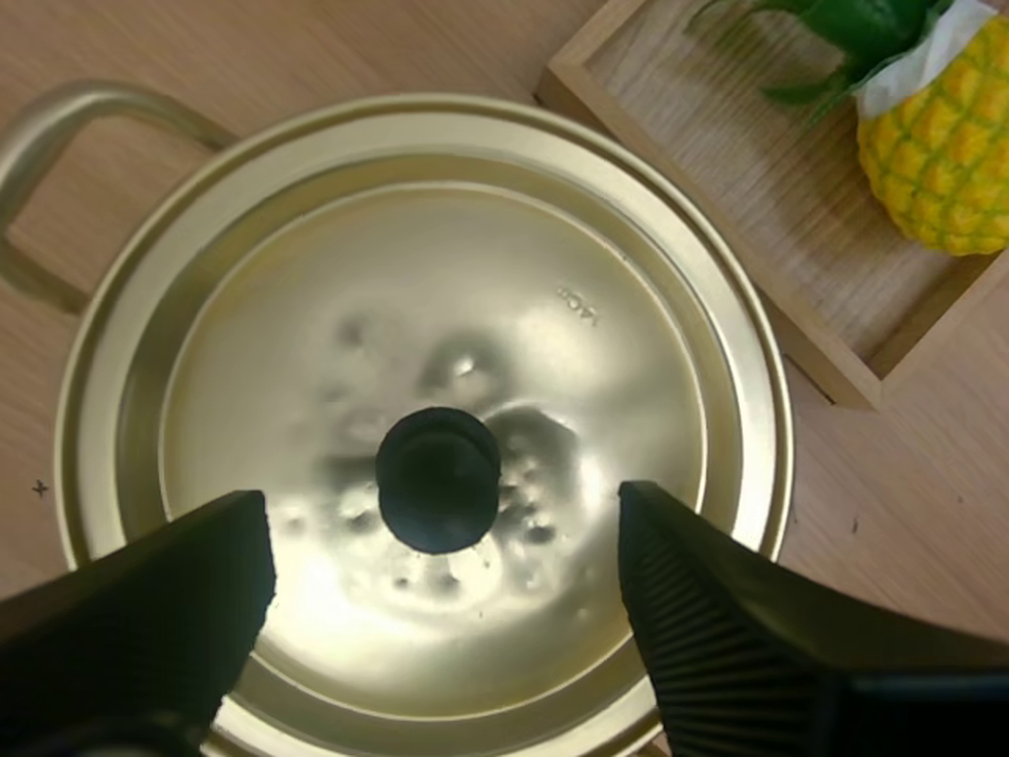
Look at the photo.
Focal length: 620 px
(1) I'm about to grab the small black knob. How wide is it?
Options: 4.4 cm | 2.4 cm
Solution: 2.4 cm
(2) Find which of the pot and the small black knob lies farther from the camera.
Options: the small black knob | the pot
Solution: the pot
